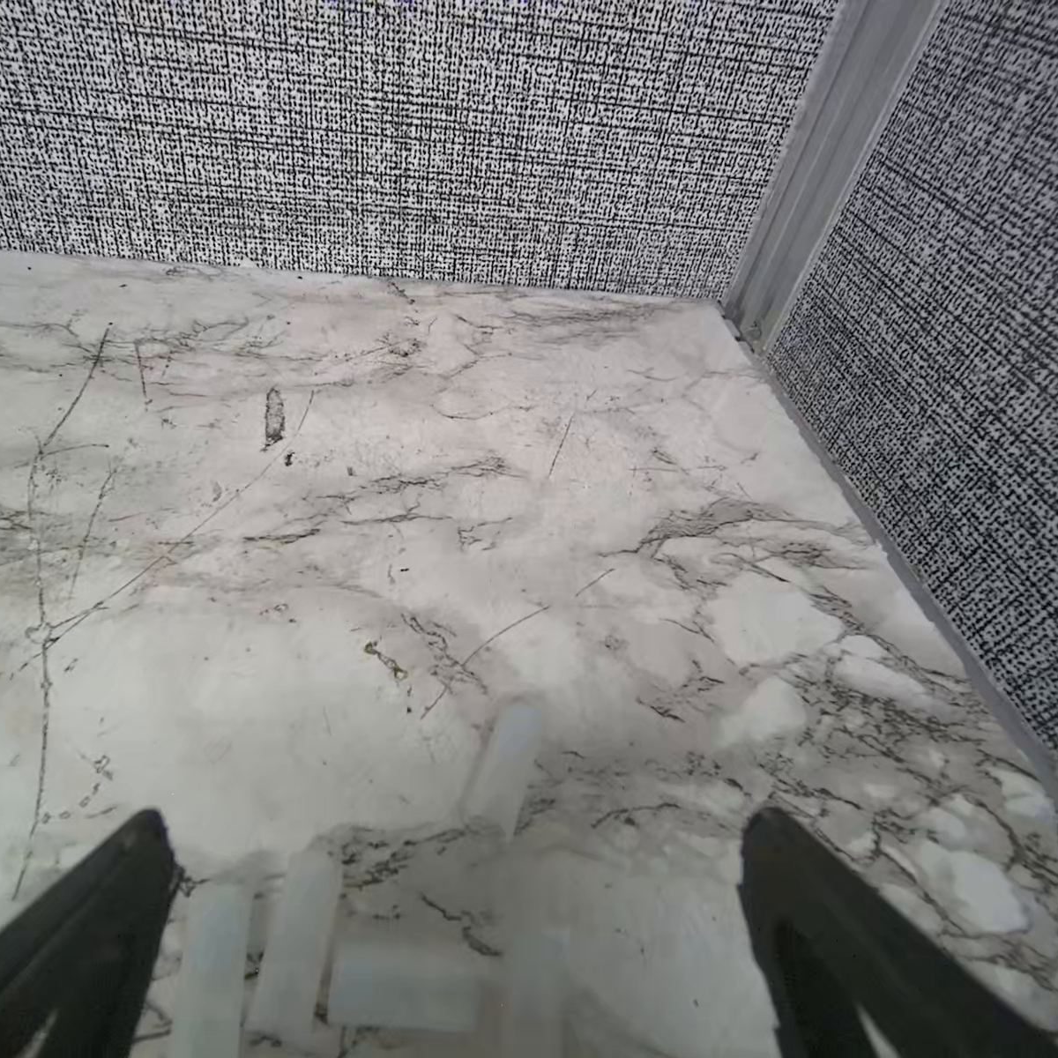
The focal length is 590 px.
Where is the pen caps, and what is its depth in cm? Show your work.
Location: (293, 935)
Edge pixels: (267, 932), (332, 946)
Span in pixels = √((332 - 267)² + (946 - 932)²) = 66 px
Actual span ≈ 1.7 cm
Depth = focal length · actual span / span in pixels = 590 · 1.7 / 66 = 15.2 cm
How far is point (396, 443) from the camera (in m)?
0.289
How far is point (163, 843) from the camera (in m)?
0.093
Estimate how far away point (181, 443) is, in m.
0.273
